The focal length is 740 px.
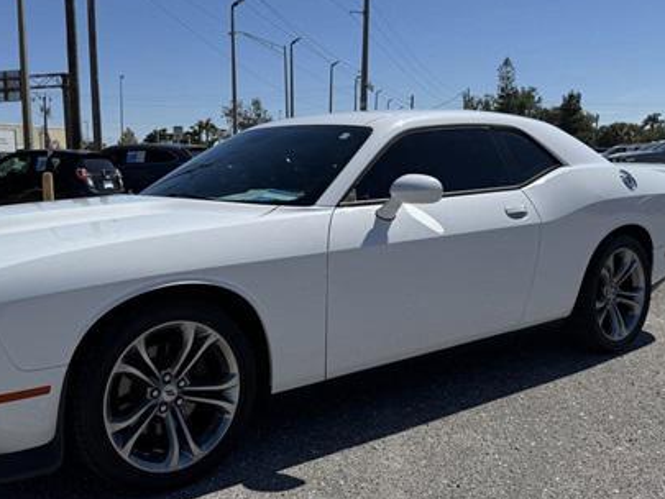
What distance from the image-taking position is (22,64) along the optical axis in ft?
69.2

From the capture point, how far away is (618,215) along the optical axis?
4.64m

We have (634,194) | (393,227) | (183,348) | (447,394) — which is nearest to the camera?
(183,348)

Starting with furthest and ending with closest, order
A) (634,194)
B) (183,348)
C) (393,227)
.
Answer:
(634,194), (393,227), (183,348)

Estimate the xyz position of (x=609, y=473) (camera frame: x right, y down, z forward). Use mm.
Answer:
(1140, 927, 3155)

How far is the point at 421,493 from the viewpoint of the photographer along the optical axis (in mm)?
2923

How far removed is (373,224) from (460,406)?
1151mm

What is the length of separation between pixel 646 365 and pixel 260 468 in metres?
2.70

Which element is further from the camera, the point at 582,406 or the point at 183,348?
the point at 582,406

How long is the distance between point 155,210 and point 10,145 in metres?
78.4

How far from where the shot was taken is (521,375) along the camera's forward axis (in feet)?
14.4

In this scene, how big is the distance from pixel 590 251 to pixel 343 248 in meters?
1.92

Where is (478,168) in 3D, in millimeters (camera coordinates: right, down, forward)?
(782, -437, 4103)

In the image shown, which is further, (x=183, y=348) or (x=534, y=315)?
(x=534, y=315)

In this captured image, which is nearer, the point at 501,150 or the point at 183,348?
the point at 183,348

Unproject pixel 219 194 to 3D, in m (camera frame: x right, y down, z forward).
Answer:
(-0.56, -0.27, 3.67)

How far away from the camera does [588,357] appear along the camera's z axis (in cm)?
476

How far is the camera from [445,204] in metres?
3.75

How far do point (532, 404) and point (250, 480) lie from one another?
5.50ft

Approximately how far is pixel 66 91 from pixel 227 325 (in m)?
18.6

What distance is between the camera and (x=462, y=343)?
386 centimetres

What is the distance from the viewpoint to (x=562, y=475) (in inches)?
123

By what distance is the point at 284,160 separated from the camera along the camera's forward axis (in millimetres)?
3759
